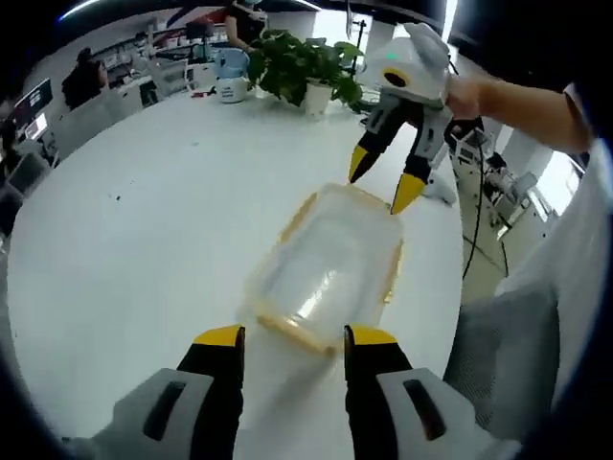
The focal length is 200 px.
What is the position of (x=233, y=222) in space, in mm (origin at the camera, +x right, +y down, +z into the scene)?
(-95, -13, 267)

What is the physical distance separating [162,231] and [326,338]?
254 mm

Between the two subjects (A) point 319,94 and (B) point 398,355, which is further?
(A) point 319,94

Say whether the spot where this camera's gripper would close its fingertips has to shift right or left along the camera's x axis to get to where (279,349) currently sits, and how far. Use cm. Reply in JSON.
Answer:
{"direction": "left", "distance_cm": 2.1}

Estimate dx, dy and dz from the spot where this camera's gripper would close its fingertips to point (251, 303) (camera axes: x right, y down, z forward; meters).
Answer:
(-0.053, 0.026, 0.081)

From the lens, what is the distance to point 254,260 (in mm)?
238

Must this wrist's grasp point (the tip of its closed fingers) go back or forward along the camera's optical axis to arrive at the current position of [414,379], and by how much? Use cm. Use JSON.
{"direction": "back", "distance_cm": 7.2}

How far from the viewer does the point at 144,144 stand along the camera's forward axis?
37.0cm

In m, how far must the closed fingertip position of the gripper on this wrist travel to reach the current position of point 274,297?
0.10

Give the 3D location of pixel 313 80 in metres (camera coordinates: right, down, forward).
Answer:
(0.032, -0.432, 0.462)

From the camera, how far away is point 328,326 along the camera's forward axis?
20.2 cm

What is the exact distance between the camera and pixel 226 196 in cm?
29.5

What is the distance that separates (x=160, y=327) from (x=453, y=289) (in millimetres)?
416

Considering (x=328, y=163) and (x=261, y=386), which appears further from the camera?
(x=328, y=163)

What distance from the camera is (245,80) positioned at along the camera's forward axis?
21.80 inches

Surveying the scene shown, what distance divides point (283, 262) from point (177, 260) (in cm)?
13.5

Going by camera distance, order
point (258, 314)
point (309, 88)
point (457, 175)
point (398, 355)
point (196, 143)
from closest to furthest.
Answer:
point (398, 355)
point (258, 314)
point (196, 143)
point (309, 88)
point (457, 175)

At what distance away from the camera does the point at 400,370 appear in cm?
6.2

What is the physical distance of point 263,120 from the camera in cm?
49.7

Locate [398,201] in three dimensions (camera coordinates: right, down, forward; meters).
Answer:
(0.102, -0.032, 0.195)

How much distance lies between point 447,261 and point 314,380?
0.30 m

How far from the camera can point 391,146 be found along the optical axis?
534mm

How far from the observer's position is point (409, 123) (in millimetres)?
204

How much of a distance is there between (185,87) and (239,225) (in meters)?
2.59

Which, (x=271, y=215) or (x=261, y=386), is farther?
(x=271, y=215)

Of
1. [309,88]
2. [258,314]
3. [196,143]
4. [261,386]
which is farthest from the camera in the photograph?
[309,88]

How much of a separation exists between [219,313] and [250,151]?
315mm
